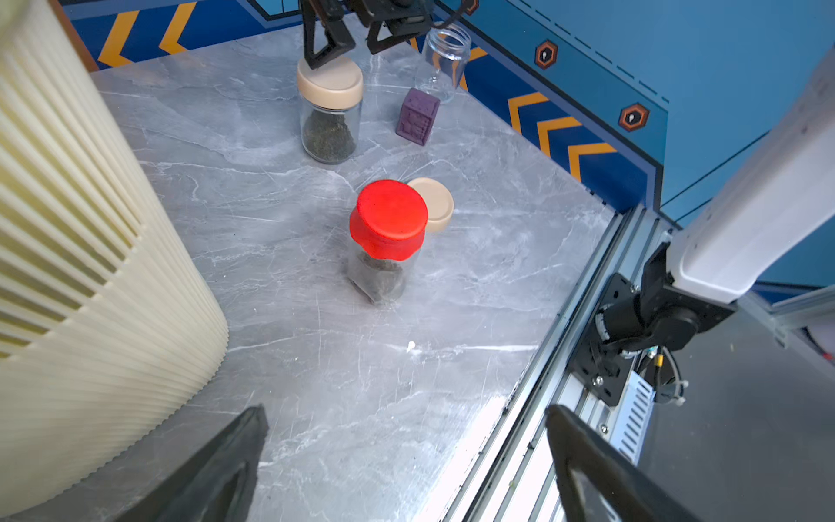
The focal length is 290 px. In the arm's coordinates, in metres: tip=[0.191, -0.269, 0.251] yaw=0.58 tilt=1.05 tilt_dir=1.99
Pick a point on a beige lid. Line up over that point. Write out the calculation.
Beige lid: at (328, 85)
Where the gripper would land: (345, 443)
Offset right in the picture: about -0.068 m
Offset up in the picture: about 0.341 m
Picture right, in the arm's axes = (cos(yaw), sin(yaw)) = (cos(0.58), sin(0.58)) = (0.836, 0.548)
Picture up, in the arm's axes = (-sin(yaw), cos(yaw)) = (-0.548, 0.836)
Move = offset right * picture right + offset up * picture up = -0.068 * (0.836, 0.548) + 0.341 * (-0.548, 0.836) = (-0.244, 0.248) m
New position = tip + move = (0.191, -0.269) + (-0.244, 0.248) = (-0.053, -0.021) m
Length of the move = sqrt((-0.244)^2 + 0.248^2) = 0.348 m
Lined up to begin with (within 0.02 m)? 0.348 >= 0.02, so no
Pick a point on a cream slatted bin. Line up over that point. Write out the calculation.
Cream slatted bin: at (114, 336)
Where the gripper would land: (345, 443)
Offset right in the picture: about -0.127 m
Offset up in the picture: about 0.036 m
Picture right, in the arm's axes = (cos(yaw), sin(yaw)) = (cos(0.58), sin(0.58)) = (0.836, 0.548)
Picture up, in the arm's axes = (-sin(yaw), cos(yaw)) = (-0.548, 0.836)
Move = offset right * picture right + offset up * picture up = -0.127 * (0.836, 0.548) + 0.036 * (-0.548, 0.836) = (-0.126, -0.040) m
New position = tip + move = (0.191, -0.269) + (-0.126, -0.040) = (0.065, -0.309) m
Length of the move = sqrt((-0.126)^2 + (-0.040)^2) = 0.132 m
Lined up to begin with (within 0.02 m)? 0.132 >= 0.02, so no
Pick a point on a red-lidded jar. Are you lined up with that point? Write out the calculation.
Red-lidded jar: at (389, 216)
Where the gripper would land: (345, 443)
Offset right in the picture: about 0.008 m
Offset up in the picture: about 0.154 m
Picture right, in the arm's axes = (cos(yaw), sin(yaw)) = (cos(0.58), sin(0.58)) = (0.836, 0.548)
Picture up, in the arm's axes = (-sin(yaw), cos(yaw)) = (-0.548, 0.836)
Move = offset right * picture right + offset up * picture up = 0.008 * (0.836, 0.548) + 0.154 * (-0.548, 0.836) = (-0.078, 0.133) m
New position = tip + move = (0.191, -0.269) + (-0.078, 0.133) = (0.113, -0.136) m
Length of the move = sqrt((-0.078)^2 + 0.133^2) = 0.154 m
Lined up (within 0.02 m)? 0.154 >= 0.02, so no
